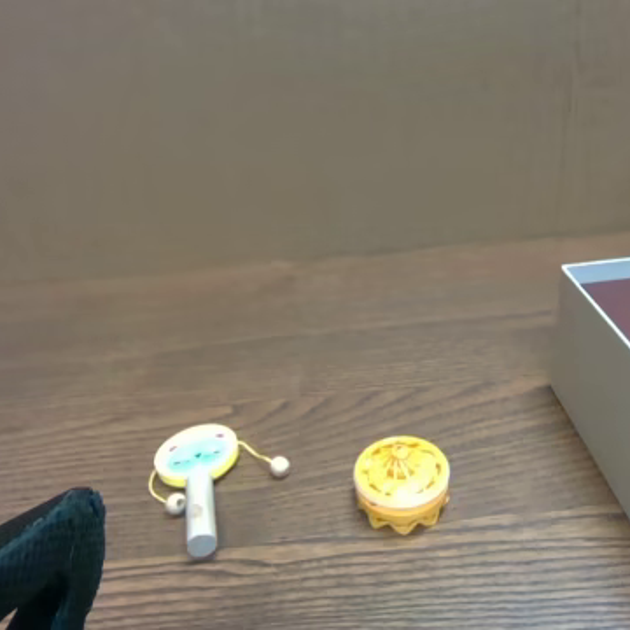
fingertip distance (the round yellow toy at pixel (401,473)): 8.5in
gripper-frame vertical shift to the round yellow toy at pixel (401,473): 5.4in down
